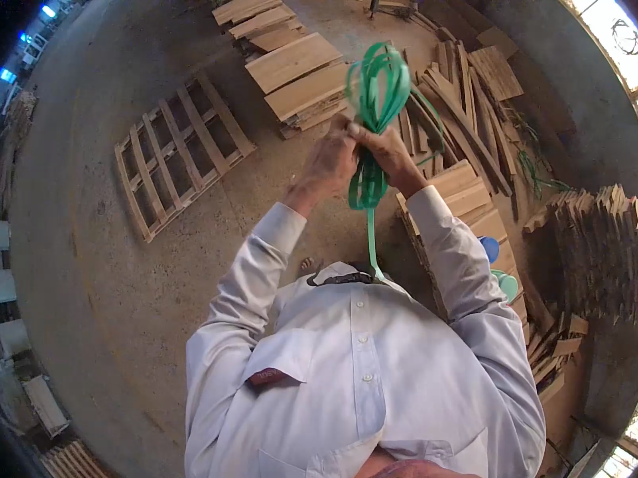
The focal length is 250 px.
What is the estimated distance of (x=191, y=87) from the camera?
1492mm

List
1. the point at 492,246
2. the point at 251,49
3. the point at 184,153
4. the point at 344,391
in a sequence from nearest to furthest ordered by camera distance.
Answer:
the point at 344,391
the point at 492,246
the point at 251,49
the point at 184,153

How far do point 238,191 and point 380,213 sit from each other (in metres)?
0.945

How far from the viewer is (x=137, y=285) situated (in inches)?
62.56

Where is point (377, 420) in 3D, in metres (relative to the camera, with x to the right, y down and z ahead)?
(0.051, 0.163, 0.170)

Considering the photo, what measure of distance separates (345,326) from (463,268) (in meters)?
0.208

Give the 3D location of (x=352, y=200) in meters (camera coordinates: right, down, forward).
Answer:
(0.058, -0.067, 0.420)

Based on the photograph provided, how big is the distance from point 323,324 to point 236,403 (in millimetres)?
178

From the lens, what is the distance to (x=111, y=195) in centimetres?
164.4

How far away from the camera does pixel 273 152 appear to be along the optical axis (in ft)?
5.169

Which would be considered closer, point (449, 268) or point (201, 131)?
point (449, 268)

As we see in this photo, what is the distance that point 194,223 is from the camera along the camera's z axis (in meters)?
1.573

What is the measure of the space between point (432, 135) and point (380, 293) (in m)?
1.404

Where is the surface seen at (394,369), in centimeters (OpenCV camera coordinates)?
(8.5, 14.8, 23.9)

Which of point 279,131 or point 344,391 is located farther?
point 279,131

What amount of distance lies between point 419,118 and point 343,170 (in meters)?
1.497

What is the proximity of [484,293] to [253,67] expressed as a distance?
4.191 ft

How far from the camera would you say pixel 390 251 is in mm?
1504

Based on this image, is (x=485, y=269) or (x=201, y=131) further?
(x=201, y=131)

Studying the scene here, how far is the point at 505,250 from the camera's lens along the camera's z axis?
116.1cm

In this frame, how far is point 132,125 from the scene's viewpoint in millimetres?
1540

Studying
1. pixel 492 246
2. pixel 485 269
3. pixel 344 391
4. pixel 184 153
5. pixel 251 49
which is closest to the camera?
pixel 344 391

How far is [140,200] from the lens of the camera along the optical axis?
152.5 centimetres
